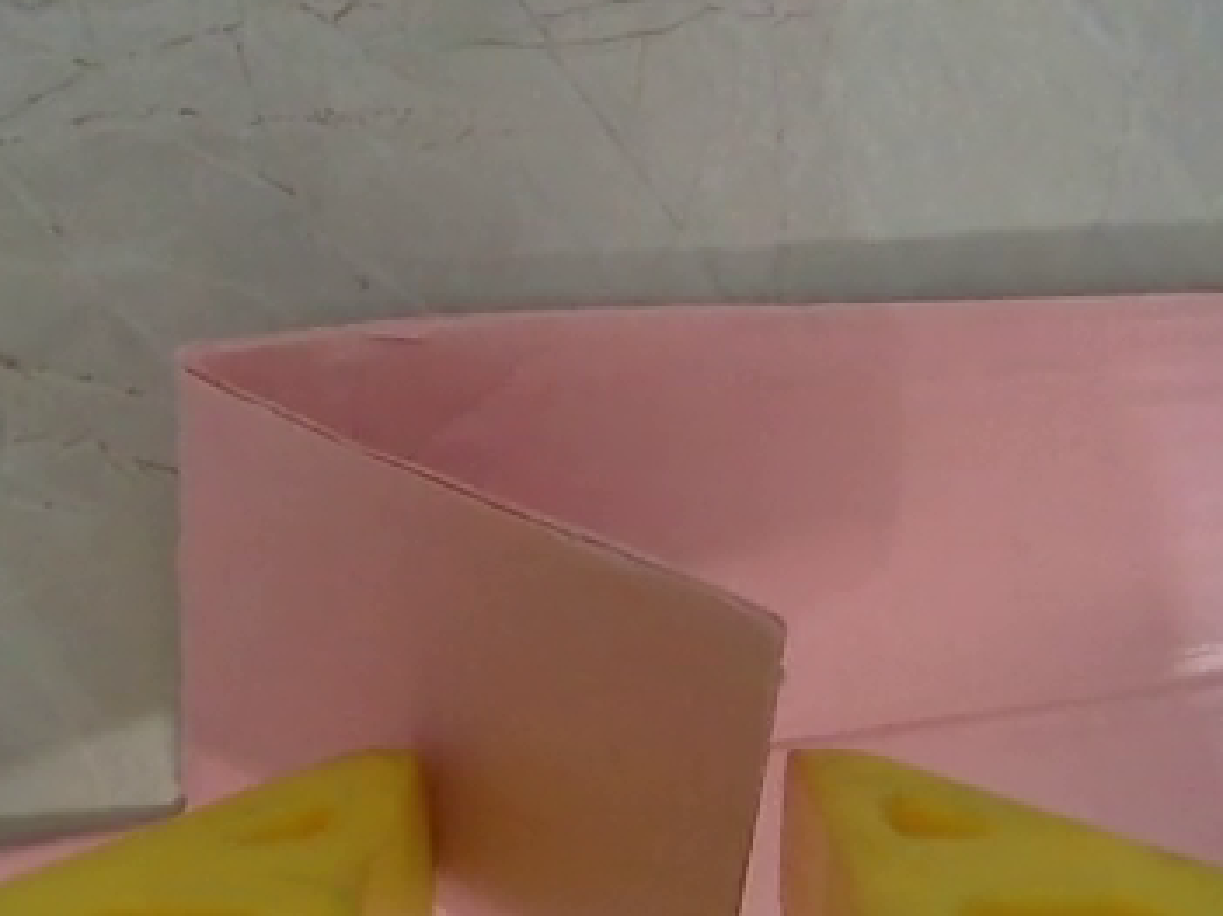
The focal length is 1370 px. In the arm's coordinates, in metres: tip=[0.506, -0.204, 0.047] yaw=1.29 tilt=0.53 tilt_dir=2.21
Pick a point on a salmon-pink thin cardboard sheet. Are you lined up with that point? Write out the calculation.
Salmon-pink thin cardboard sheet: pixel (1175, 482)
Where the gripper would land: (604, 824)
Error right in the image ~ 0.064 m
Error up in the image ~ 0.017 m
Image right, in the arm's axes = (cos(yaw), sin(yaw)) = (cos(1.29), sin(1.29)) = (0.277, 0.961)
Image up, in the arm's axes = (-sin(yaw), cos(yaw)) = (-0.961, 0.277)
Move = error right * image right + error up * image up = 0.064 * (0.277, 0.961) + 0.017 * (-0.961, 0.277) = (0.001, 0.066) m
Goal = tip + move = (0.506, -0.204) + (0.001, 0.066) = (0.507, -0.138) m
Length of the move = sqrt(0.001**2 + 0.066**2) = 0.066 m
Lined up (within 0.02 m)? 0.066 >= 0.02, so no
